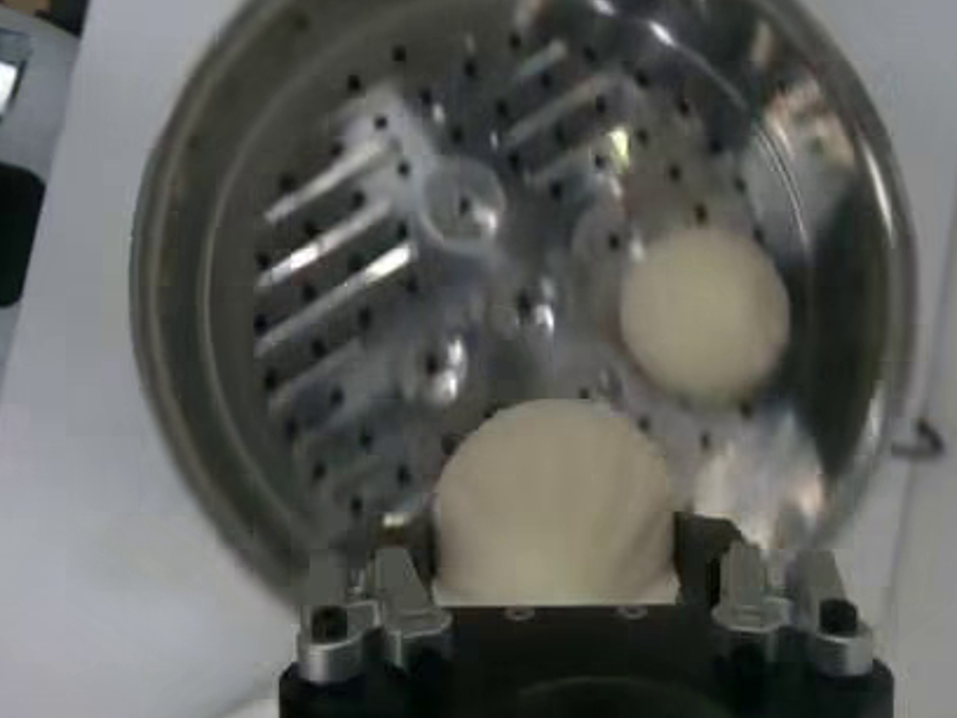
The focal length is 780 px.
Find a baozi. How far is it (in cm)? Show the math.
Pixel: (707, 317)
Opposite edges: (648, 256), (767, 376)
Apparent size = sqrt((767 - 648)**2 + (376 - 256)**2) = 169 px
True size ~ 7.1 cm
Depth = focal length * true size / apparent size = 780 * 7.1 / 169 = 32.8 cm
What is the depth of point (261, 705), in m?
0.459
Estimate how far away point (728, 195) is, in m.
0.355
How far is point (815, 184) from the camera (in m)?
0.330
